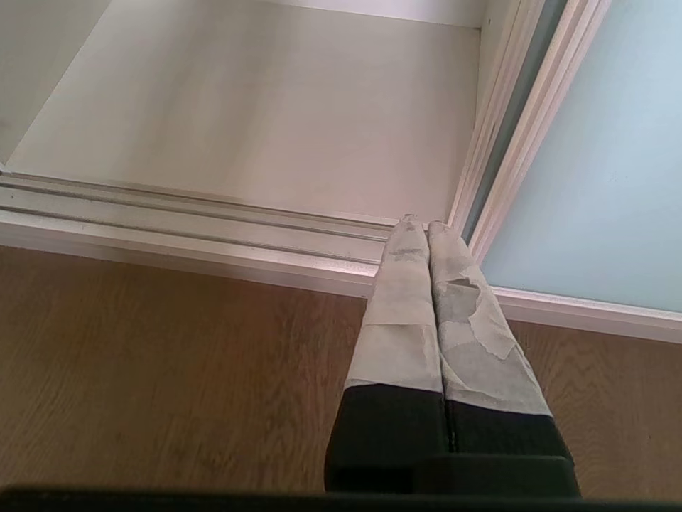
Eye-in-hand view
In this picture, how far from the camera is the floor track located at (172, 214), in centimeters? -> 69.8
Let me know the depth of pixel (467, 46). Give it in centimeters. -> 82.9
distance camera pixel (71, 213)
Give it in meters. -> 0.705
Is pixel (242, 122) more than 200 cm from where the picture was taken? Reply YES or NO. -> NO
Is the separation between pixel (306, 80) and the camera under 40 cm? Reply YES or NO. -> NO
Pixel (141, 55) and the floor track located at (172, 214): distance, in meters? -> 0.333
